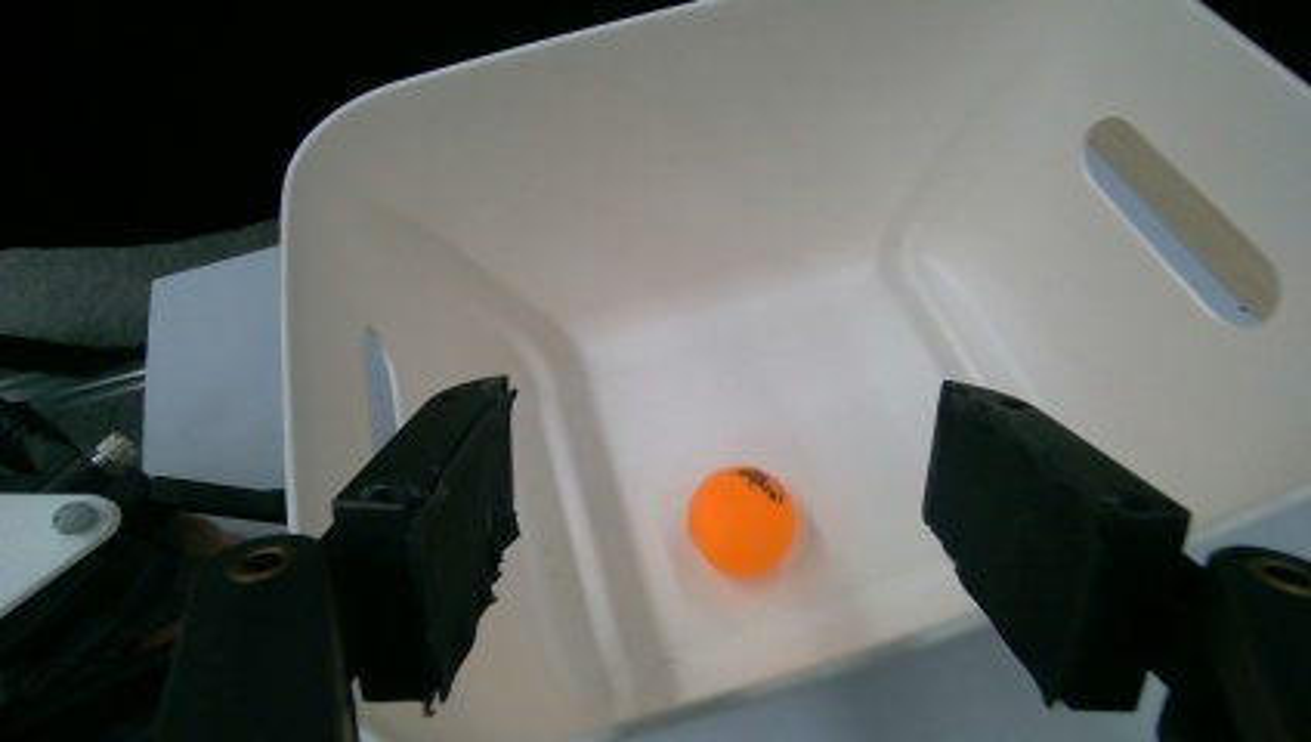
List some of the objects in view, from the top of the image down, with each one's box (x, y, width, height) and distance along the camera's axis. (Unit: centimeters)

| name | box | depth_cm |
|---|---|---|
| white plastic bin | [284, 0, 1027, 739] | 28.3 |
| orange ping pong ball | [686, 467, 112, 111] | 25.6 |

